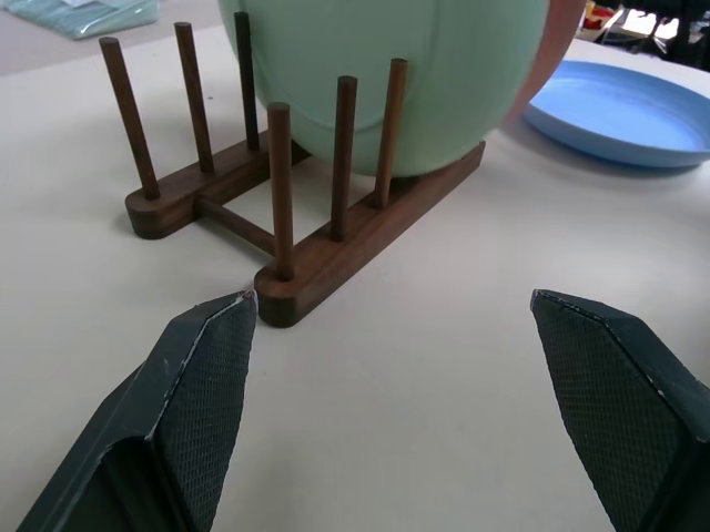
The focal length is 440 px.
- rack in frame: yes
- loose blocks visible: no
